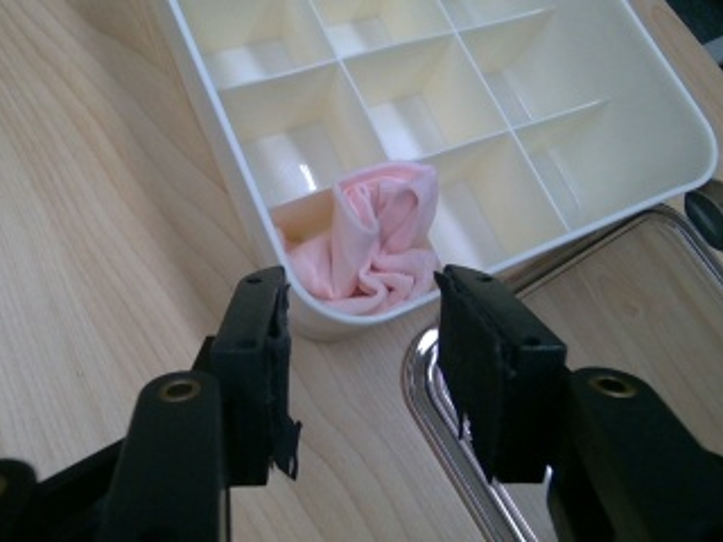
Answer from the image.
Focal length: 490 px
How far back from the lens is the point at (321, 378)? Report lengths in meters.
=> 0.227m
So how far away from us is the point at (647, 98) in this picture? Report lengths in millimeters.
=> 244mm
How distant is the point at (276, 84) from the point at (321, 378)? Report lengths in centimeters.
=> 13.5cm
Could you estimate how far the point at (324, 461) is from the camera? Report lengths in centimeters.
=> 21.6cm
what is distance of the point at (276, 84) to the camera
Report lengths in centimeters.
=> 21.8cm
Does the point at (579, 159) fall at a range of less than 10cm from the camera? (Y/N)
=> N
